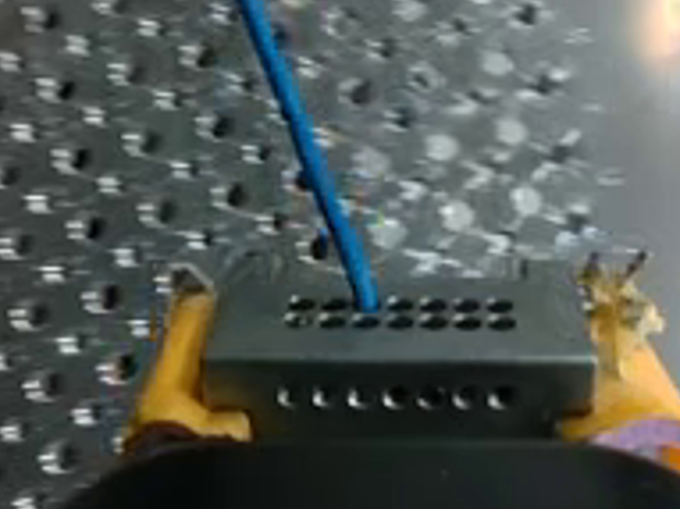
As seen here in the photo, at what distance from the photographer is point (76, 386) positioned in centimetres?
29.6

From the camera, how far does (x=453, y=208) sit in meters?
0.29

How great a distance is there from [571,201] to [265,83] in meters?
0.09

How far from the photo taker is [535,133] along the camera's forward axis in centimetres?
29.1

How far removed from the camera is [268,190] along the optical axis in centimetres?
29.5

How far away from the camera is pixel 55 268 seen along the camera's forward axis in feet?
0.98

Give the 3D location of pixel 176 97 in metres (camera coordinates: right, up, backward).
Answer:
(-0.046, 0.044, -0.301)

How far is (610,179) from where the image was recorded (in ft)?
0.95

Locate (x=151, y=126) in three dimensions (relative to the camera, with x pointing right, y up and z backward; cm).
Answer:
(-5.2, 3.5, -29.8)

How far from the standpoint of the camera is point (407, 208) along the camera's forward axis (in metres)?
0.29

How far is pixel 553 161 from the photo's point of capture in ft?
0.95

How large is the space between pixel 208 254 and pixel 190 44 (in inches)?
2.30

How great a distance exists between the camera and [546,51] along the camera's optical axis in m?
0.29

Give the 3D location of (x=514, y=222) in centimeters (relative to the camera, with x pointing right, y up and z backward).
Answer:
(4.8, 0.9, -29.1)

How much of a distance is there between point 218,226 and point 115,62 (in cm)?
5.4

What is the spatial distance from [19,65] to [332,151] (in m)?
0.09

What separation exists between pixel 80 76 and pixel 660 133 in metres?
0.16

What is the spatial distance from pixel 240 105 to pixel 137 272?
5.4 cm
